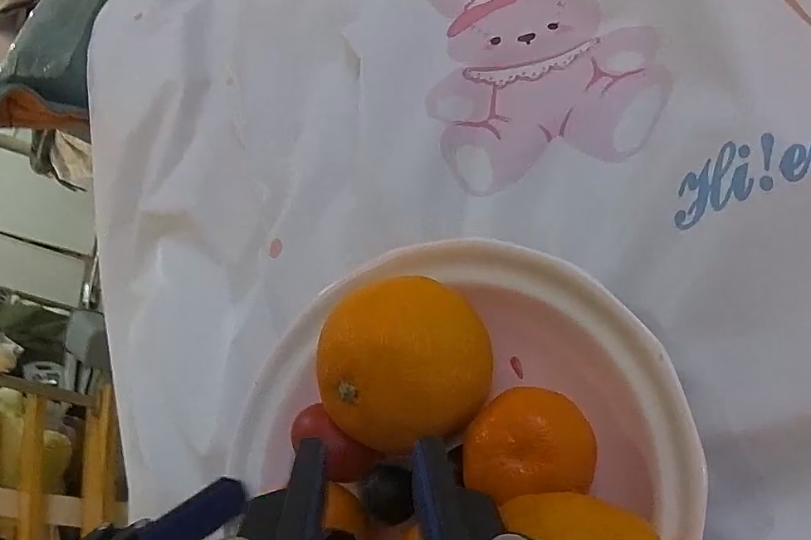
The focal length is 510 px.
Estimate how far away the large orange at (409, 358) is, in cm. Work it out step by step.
True size ~ 6.0 cm
Endpoints: (320, 396), (485, 327)
Apparent size = sqrt((485 - 320)**2 + (396 - 327)**2) = 179 px
Depth = focal length * true size / apparent size = 510 * 6.0 / 179 = 17.1 cm
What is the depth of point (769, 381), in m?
0.11
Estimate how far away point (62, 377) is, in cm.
195.2
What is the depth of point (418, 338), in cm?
15.8
